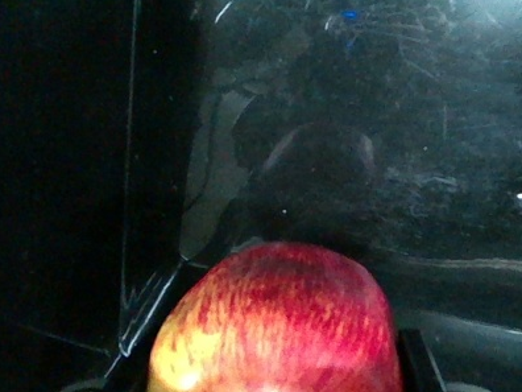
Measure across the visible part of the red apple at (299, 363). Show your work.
Physical size ~ 6.0 cm
Edges: (149, 363), (398, 363)
Size in the image = 398 - 149 = 249 px
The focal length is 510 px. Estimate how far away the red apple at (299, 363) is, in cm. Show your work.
Distance from the camera = focal length * physical size / size in the image = 510 * 6.0 / 249 = 12.3 cm
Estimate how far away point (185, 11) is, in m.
0.176
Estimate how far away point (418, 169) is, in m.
0.188
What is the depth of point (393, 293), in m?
0.206
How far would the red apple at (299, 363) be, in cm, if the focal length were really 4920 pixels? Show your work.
Distance from the camera = focal length * physical size / size in the image = 4920 * 6.0 / 249 = 118.6 cm
